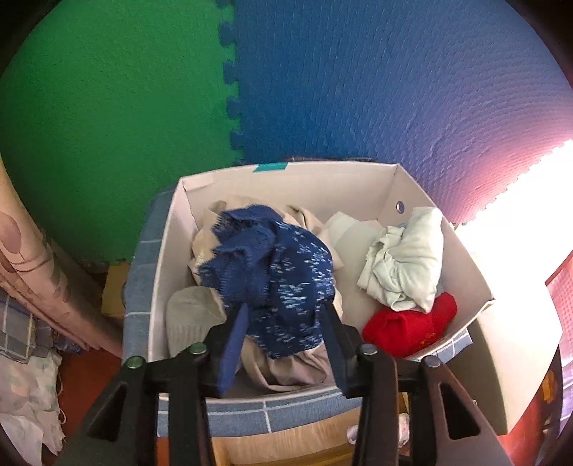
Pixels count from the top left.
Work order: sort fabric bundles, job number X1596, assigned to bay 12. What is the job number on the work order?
X1596
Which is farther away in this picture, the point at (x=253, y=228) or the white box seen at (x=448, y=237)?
white box seen at (x=448, y=237)
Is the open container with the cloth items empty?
No, it holds several bundles.
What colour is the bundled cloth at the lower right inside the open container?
The bundled cloth there is red.
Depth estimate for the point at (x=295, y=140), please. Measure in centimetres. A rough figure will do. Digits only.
41
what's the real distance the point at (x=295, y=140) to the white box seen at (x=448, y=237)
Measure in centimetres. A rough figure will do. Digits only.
34
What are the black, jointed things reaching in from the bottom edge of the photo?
The gripper's fingers
